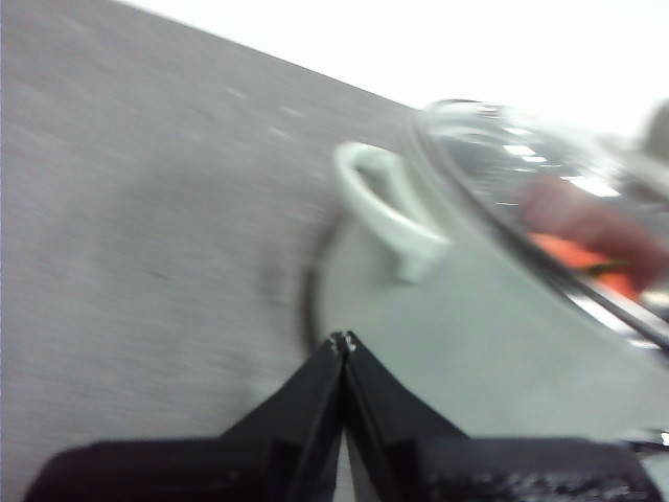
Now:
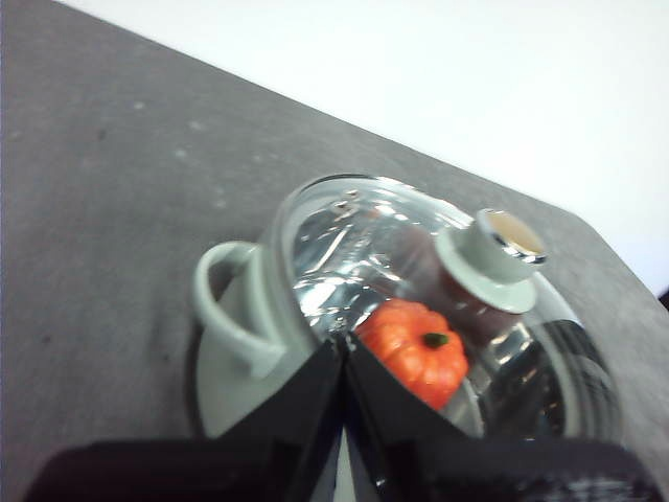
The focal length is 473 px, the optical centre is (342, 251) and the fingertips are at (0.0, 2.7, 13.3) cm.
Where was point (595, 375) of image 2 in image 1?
out of view
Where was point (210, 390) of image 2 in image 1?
[340, 305]
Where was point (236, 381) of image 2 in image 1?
[379, 288]
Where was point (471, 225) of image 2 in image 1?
[650, 115]
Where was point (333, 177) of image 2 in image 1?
[463, 102]
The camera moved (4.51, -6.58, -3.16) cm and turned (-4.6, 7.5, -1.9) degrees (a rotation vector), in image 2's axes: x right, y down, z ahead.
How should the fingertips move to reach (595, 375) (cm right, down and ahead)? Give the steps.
In image 1: out of view, so can't triangulate
Depth ≈ 31.3 cm
Right of the camera ≈ 16.6 cm
Down from the camera ≈ 8.1 cm
From the fingertips = (right, down, depth) − fingertips = (16.6, 8.1, 31.3) − (0.0, 2.7, 13.3) = (16.6, 5.4, 18.0) cm
If I closed now, would that point be between the fingertips? no
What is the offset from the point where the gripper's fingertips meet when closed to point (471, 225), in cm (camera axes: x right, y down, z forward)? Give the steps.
In image 1: (650, 115)
Lens distortion: small
With the camera's turn undone = (650, 115) rotated by (4.6, -7.5, 1.9) degrees = (579, 93)
Parallax in y = 93 − 225 = -132 px
Pixels from centre = 93 − 251 = -158 px
Depth = (focal length × move down − pixels from centre × move ahead) ÷ parallax = (473 × (-6.58) − (-158) × (-3.16)) ÷ (-132) = (-3112.34 − 499.28) ÷ (-132) = -3611.62 ÷ (-132) = 27.4 cm
Right of the camera = (x − centre x) × depth ÷ focal length = (471 − 342) × 27.4 ÷ 473 = 7.5 cm
Down from the camera = (y − centre y) × depth ÷ focal length = (225 − 251) × 27.4 ÷ 473 = -1.5 cm
From the fingertips = (right, down, depth) − fingertips = (7.5, -1.5, 27.4) − (0.0, 2.7, 13.3) = (7.5, -4.2, 14.1) cm
If I closed now, would that point be between the fingertips? no
